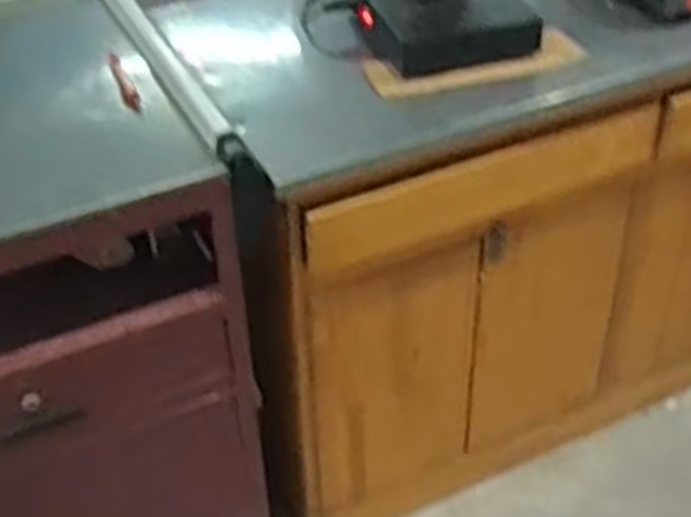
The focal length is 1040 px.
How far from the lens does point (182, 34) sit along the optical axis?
1597 mm

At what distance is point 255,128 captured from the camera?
1.378 meters

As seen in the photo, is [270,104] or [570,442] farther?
[570,442]

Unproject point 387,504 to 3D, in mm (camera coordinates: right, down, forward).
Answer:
(72, 420, 1777)

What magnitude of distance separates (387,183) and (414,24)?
0.748ft

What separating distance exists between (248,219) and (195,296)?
135 mm

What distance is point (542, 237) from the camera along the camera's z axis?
159.4cm

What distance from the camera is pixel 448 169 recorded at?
1.406 m

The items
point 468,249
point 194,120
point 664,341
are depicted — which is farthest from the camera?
point 664,341

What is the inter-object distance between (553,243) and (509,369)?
24.8 cm

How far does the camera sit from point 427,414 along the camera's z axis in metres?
1.707

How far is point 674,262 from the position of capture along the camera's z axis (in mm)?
1817

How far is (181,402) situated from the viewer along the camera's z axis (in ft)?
4.800

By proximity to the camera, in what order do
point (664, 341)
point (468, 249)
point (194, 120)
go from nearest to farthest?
1. point (194, 120)
2. point (468, 249)
3. point (664, 341)

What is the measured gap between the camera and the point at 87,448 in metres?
1.428

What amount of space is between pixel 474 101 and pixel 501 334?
438 millimetres

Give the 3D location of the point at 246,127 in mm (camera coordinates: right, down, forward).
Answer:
(-129, -173, 1372)

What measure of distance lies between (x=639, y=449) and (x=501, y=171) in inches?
29.17

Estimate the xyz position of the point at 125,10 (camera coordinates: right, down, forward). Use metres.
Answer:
(-0.325, -0.368, 1.554)

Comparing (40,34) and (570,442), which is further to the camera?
(570,442)

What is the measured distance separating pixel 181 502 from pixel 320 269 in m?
0.451

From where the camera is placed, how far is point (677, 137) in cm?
160.1

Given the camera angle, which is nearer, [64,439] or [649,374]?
[64,439]
